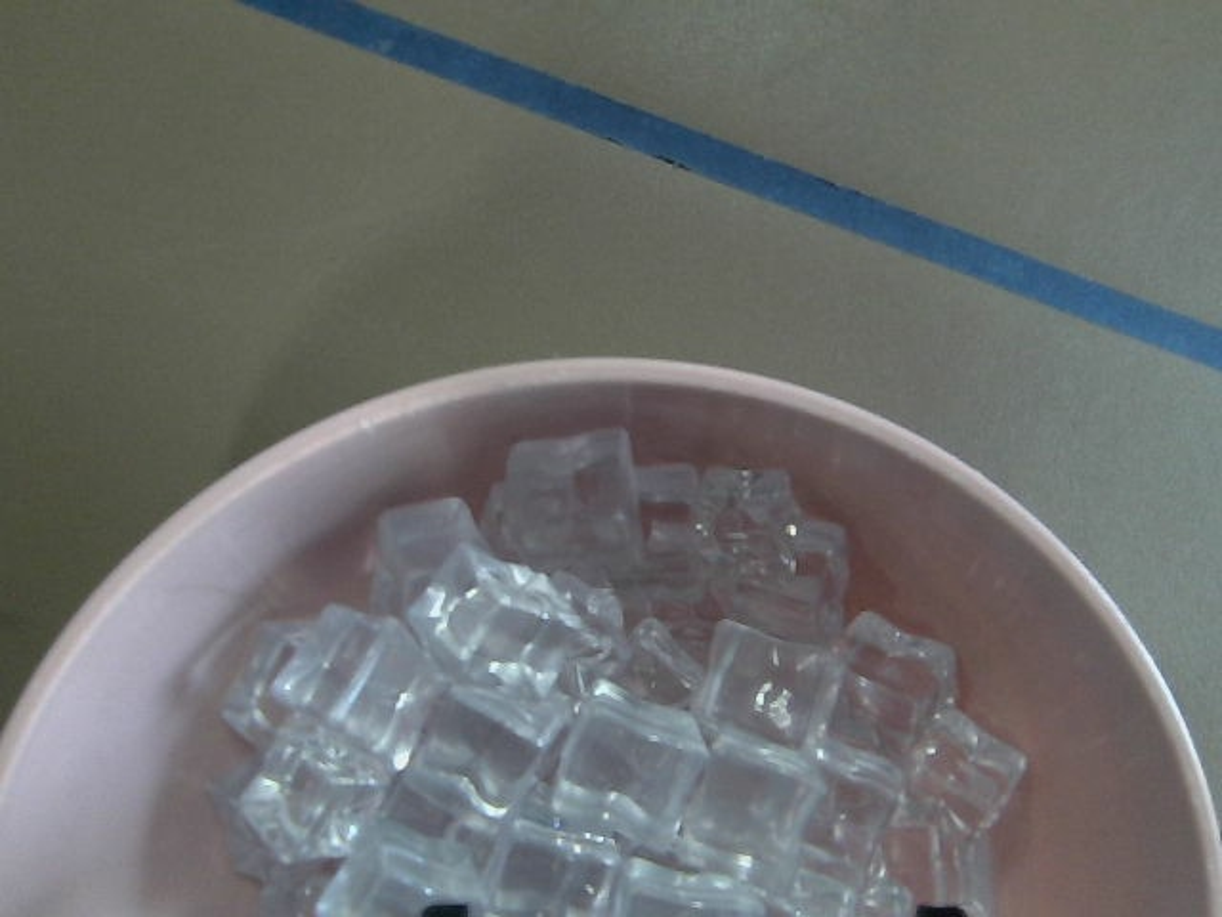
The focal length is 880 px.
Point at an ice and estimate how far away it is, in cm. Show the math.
Pixel: (631, 755)
Endpoints: (562, 753), (694, 784)
Apparent span = √((694 − 562)² + (784 − 753)²) = 136 px
Physical span ≈ 2.7 cm
Distance from the camera = focal length × physical span / apparent span = 880 × 2.7 / 136 = 17.5 cm
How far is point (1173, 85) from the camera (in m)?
0.231
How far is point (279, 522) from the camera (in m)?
0.153
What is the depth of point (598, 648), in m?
0.182
